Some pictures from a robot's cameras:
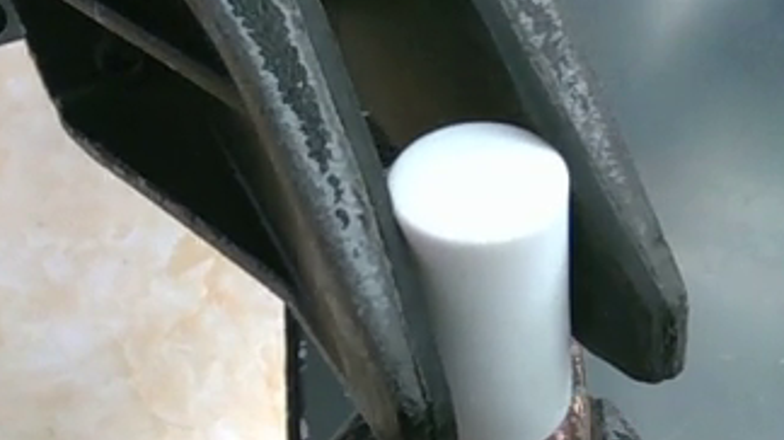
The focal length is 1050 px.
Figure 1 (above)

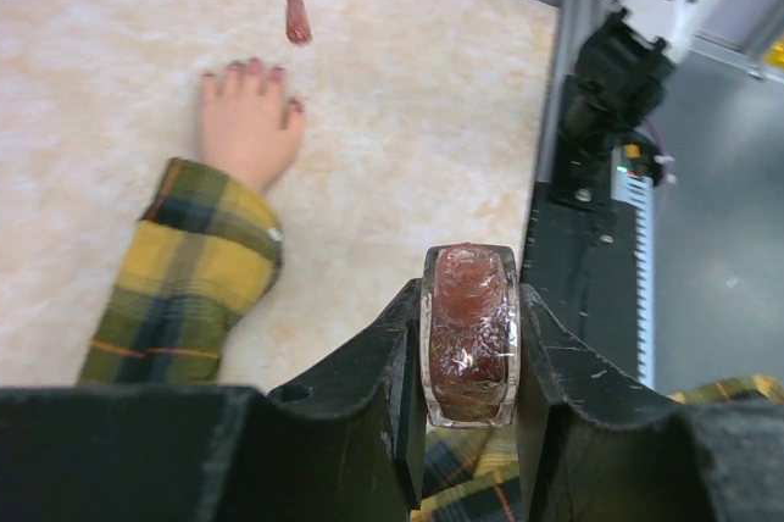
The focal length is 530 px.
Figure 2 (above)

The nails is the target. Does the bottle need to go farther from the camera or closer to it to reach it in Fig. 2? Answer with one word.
Farther

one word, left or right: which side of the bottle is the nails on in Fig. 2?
Left

